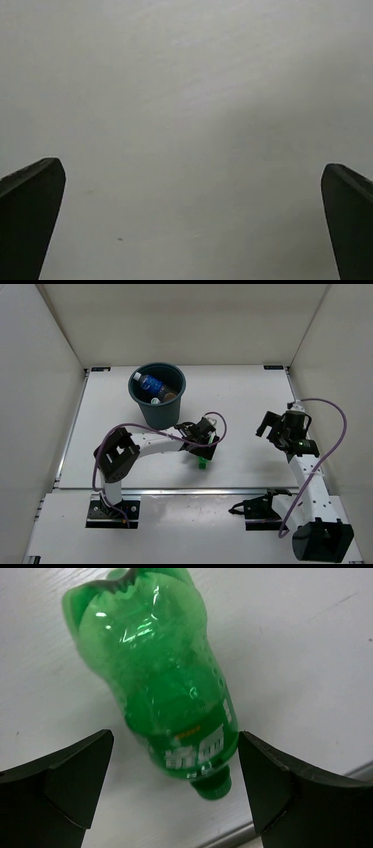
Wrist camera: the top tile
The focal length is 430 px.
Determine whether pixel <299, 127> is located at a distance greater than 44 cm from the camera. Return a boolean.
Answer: False
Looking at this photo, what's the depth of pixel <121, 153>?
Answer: 30.6 cm.
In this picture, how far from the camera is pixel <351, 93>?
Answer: 25.7 cm.
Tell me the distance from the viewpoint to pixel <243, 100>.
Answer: 27.7 cm.
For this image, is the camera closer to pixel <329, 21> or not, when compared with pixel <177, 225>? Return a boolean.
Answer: True
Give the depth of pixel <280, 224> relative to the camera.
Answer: 27.9 cm.
